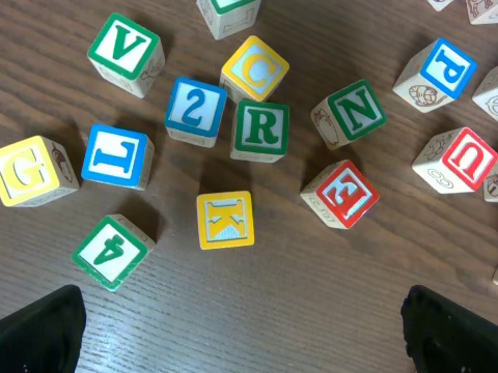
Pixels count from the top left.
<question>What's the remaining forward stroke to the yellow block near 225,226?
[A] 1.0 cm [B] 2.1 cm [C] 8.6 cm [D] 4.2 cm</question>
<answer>[C] 8.6 cm</answer>
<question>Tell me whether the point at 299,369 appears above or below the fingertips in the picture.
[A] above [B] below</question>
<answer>[B] below</answer>
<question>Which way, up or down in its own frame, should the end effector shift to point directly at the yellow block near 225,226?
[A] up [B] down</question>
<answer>[B] down</answer>
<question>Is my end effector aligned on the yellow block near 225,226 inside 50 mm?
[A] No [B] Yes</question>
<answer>[B] Yes</answer>
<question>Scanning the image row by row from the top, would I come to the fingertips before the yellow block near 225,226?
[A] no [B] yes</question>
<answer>[A] no</answer>
